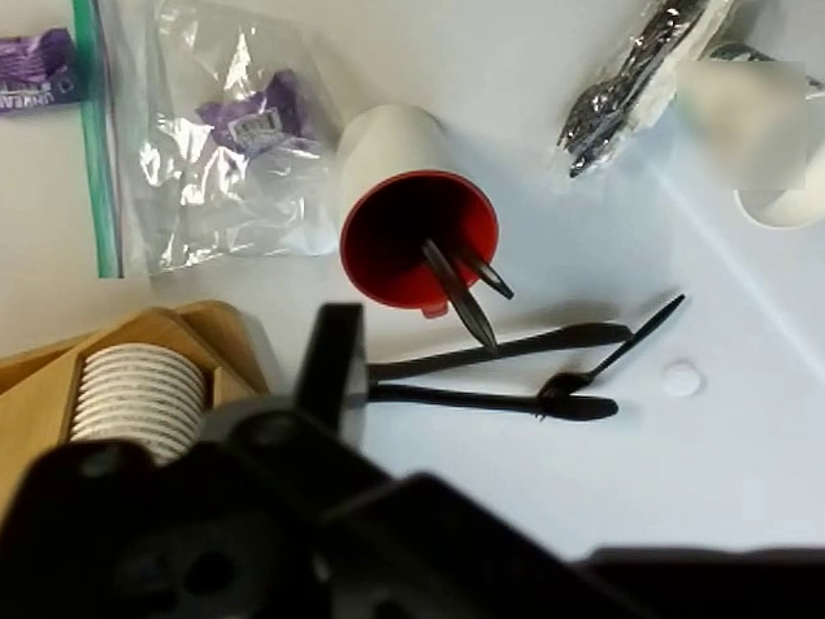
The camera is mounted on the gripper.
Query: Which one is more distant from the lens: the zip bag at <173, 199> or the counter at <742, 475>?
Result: The counter.
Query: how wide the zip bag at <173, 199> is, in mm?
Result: Approximately 145 mm.
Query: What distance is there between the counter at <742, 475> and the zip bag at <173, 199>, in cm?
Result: Approximately 54.9 cm.
